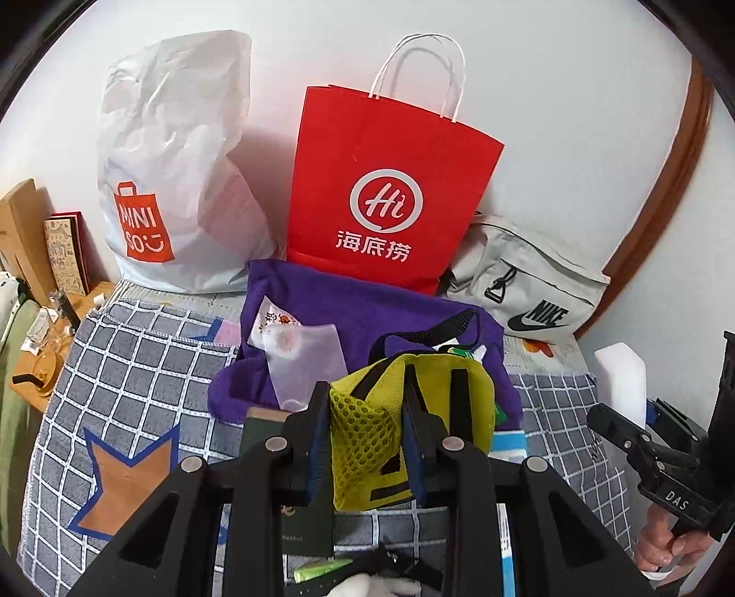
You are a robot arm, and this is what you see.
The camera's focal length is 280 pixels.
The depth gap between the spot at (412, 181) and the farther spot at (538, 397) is 8.8 centimeters.
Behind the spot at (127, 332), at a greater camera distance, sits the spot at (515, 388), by 7.0 centimeters.
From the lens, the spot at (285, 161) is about 36.5 centimeters away.
